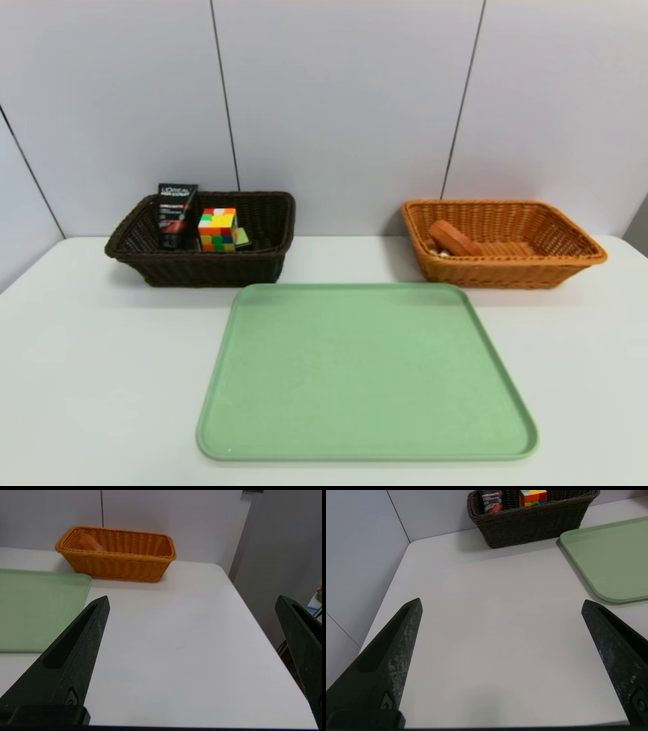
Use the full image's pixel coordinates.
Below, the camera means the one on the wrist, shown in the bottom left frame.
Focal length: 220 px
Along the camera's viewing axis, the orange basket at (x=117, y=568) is 54 cm out.
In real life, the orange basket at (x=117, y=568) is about 27 cm long.
